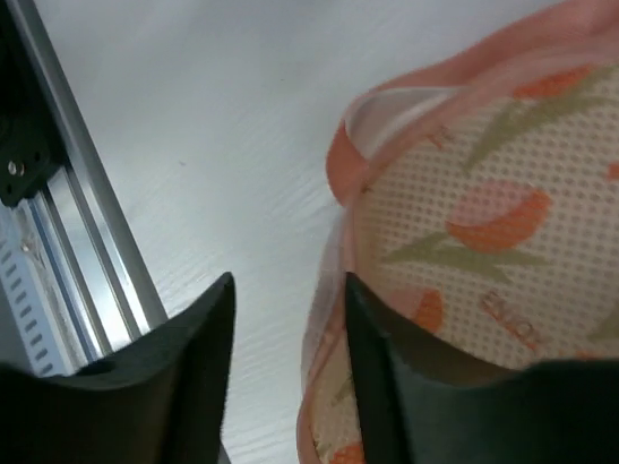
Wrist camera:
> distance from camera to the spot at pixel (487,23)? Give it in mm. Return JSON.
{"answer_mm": 159}
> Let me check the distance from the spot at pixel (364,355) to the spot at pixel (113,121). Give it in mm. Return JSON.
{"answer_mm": 233}
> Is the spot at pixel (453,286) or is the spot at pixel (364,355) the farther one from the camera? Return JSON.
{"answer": "spot at pixel (453,286)"}
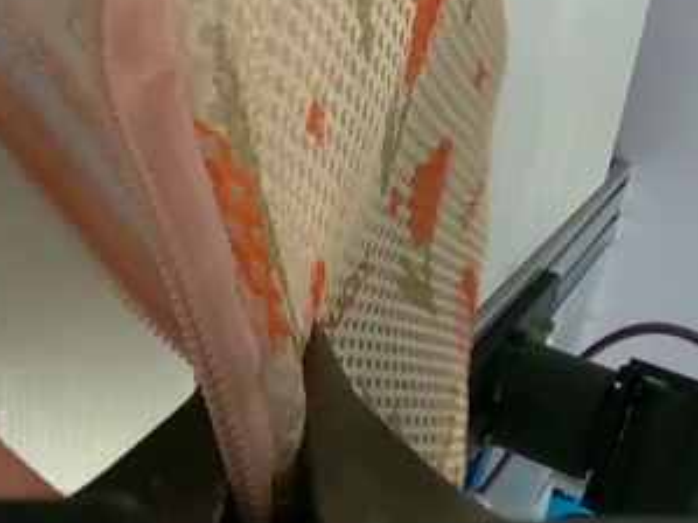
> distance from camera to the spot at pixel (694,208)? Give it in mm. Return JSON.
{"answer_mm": 745}
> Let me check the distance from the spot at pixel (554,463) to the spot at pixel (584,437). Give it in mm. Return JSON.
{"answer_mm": 26}
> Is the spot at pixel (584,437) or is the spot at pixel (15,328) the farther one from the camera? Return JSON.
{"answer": "spot at pixel (584,437)"}
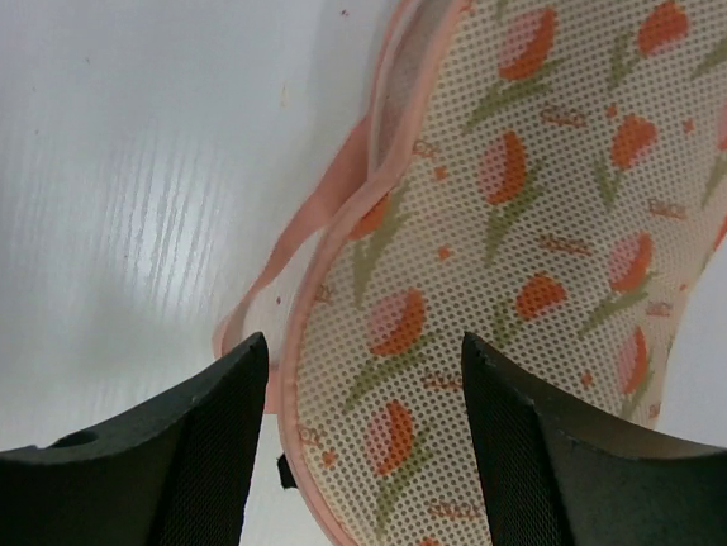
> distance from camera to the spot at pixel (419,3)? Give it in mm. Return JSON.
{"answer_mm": 218}
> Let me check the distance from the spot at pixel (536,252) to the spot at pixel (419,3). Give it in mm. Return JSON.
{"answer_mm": 122}
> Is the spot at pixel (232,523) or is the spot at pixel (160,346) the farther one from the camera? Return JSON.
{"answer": "spot at pixel (160,346)"}
